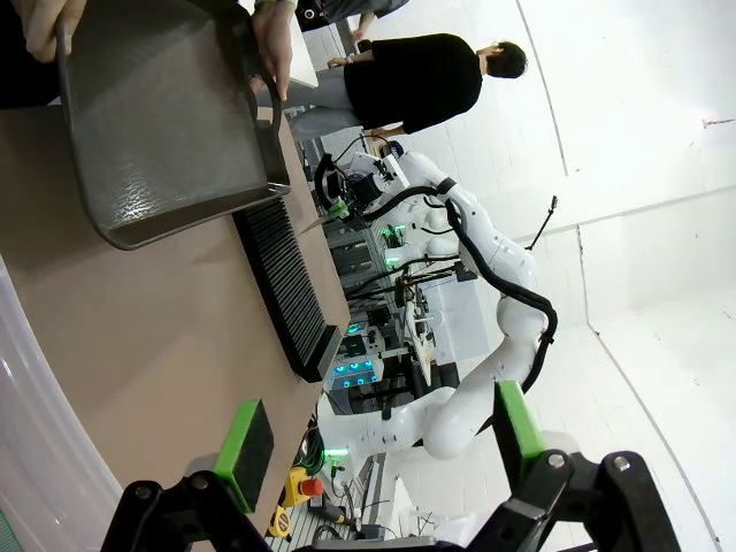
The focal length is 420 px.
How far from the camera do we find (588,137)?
3580 mm

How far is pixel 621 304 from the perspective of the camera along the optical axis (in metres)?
4.144

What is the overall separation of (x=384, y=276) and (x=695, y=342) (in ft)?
10.955

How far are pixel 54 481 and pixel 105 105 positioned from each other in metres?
0.304

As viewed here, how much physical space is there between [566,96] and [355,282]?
281.9cm

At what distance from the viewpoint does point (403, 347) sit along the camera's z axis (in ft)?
9.419

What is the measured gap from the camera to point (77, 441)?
0.656ft

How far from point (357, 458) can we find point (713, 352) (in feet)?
12.931

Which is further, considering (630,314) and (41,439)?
(630,314)

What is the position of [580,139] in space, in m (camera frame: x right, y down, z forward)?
(2.107, -1.411, 3.605)

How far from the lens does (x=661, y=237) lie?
3802 mm

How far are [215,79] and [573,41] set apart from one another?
4.096 metres

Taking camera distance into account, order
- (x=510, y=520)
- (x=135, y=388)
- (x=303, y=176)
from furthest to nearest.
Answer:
(x=303, y=176), (x=135, y=388), (x=510, y=520)

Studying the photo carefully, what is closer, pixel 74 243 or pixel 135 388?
pixel 74 243

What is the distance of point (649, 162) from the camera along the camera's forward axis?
11.620 feet

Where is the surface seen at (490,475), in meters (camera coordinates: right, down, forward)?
(1.015, 1.597, 3.095)

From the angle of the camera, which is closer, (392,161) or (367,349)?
(392,161)

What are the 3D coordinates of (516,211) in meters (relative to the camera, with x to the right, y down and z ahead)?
(1.494, -0.711, 3.959)

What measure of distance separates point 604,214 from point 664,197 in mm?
784

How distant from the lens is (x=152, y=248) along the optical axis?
0.443 metres

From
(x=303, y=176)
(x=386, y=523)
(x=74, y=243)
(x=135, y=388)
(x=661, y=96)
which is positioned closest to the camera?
(x=74, y=243)

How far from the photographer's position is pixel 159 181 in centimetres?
35.8

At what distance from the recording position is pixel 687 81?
3096 millimetres
